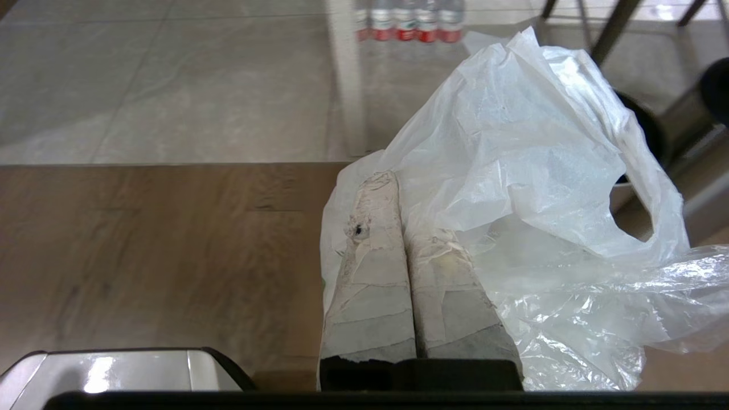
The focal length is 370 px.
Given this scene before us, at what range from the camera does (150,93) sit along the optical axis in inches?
41.79

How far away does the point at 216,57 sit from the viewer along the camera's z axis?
112.9 centimetres

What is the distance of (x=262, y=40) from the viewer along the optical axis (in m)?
1.16

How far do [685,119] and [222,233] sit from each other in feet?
2.91

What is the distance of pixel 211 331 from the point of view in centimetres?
71.6

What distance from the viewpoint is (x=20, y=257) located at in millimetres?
812

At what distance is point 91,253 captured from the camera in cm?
81.0

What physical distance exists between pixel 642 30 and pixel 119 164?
1.55 m

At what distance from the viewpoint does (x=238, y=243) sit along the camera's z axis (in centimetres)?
80.7

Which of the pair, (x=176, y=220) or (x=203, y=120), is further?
(x=203, y=120)

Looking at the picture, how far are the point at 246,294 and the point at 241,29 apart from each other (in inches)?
35.19

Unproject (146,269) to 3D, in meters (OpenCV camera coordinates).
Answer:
(-0.469, 0.134, 0.784)

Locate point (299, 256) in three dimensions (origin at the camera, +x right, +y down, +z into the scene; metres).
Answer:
(-0.140, 0.105, 0.785)

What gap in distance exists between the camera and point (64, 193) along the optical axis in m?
0.90

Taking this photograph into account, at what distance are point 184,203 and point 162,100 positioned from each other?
38.1cm

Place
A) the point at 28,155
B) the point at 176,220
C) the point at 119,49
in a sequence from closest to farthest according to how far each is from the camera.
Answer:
the point at 176,220, the point at 28,155, the point at 119,49

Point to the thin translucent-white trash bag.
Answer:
(541,142)

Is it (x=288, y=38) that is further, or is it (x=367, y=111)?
(x=288, y=38)
